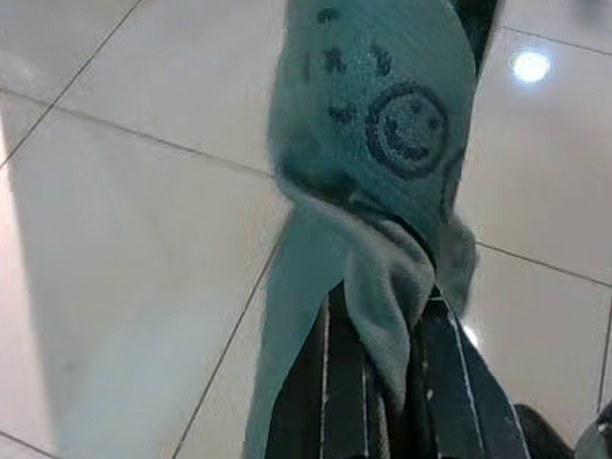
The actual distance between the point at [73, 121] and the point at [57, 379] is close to 488mm.
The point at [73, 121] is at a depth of 1079mm.
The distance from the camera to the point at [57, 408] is 857mm.
